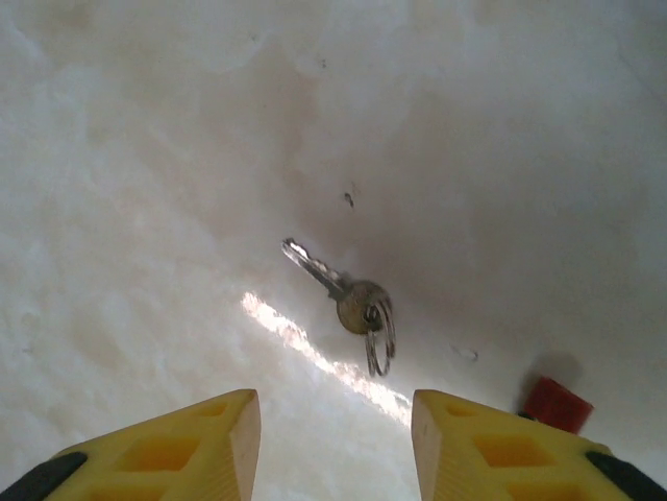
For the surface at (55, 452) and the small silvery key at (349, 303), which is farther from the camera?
surface at (55, 452)
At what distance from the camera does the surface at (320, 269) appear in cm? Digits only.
12.5
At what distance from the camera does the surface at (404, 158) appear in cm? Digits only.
11.4
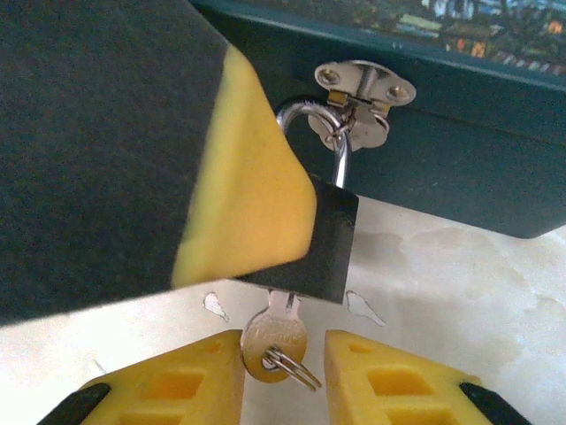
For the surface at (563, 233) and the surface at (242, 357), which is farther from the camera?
surface at (563, 233)
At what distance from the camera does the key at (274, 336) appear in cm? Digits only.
8.5
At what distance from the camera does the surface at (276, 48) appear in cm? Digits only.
8.2
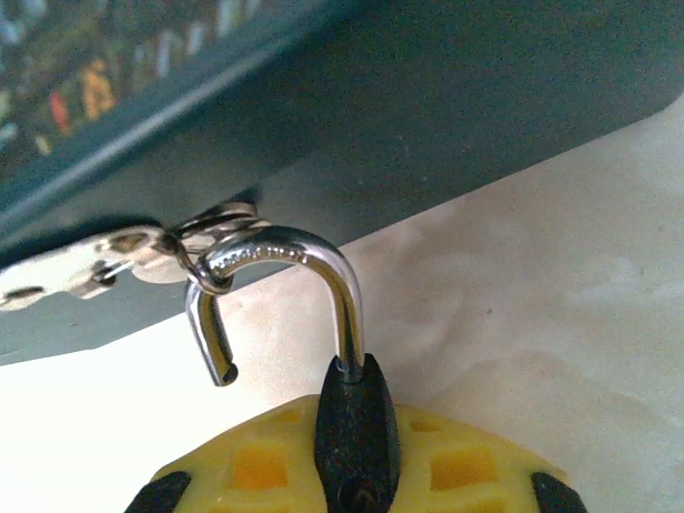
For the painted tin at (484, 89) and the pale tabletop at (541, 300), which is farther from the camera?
pale tabletop
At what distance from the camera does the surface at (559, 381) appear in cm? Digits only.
8.5
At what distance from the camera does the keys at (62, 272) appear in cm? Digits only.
6.4
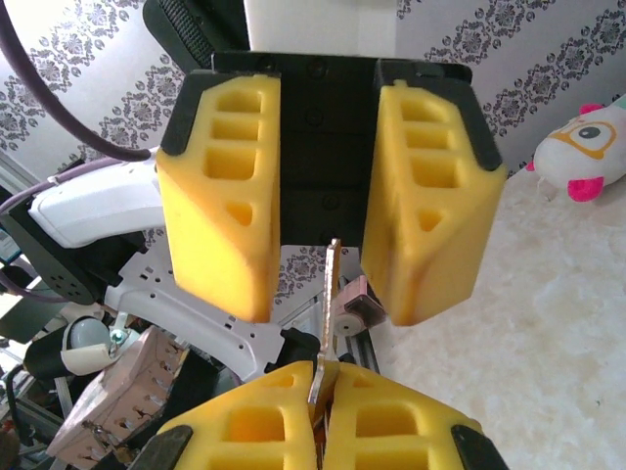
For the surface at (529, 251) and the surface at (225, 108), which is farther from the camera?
surface at (529, 251)
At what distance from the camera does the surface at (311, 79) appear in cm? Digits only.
12.2
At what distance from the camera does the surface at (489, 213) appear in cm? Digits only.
8.1
